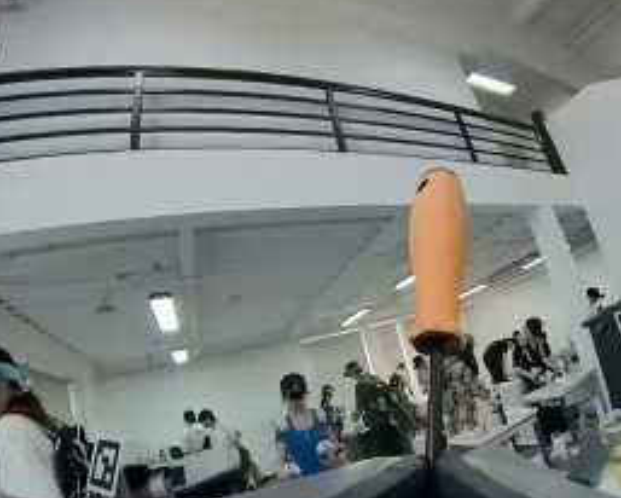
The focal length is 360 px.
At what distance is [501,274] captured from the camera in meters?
5.953

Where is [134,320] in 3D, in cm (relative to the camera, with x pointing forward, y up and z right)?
(429.7, -77.9, -206.8)

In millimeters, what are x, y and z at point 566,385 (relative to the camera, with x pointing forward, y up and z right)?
(2593, -1254, 2245)

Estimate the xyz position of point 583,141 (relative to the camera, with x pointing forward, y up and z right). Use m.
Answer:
(3.410, 1.371, 3.090)

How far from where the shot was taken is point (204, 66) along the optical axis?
3034 mm

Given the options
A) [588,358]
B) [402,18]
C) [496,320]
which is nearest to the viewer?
[588,358]

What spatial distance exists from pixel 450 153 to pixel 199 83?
2376 millimetres

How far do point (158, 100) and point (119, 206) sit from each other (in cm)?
100.5

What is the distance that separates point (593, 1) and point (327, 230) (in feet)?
20.735

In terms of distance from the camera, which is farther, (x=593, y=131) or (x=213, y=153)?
(x=593, y=131)

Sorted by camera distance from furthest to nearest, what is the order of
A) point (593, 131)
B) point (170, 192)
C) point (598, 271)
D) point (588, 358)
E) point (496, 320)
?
1. point (496, 320)
2. point (598, 271)
3. point (593, 131)
4. point (588, 358)
5. point (170, 192)

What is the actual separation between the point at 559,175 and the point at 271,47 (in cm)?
338.7

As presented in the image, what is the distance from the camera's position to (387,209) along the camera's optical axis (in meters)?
2.738

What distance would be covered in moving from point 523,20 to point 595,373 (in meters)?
5.845

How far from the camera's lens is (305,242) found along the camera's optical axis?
3.472 metres

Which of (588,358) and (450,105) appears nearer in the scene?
(588,358)

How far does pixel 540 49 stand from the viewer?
4907mm

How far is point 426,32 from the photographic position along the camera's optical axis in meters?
4.002

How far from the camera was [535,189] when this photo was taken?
129.74 inches

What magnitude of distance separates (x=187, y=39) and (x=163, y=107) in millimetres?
860

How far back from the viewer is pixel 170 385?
6130mm

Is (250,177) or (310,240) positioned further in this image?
(310,240)

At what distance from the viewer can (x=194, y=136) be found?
2721 millimetres
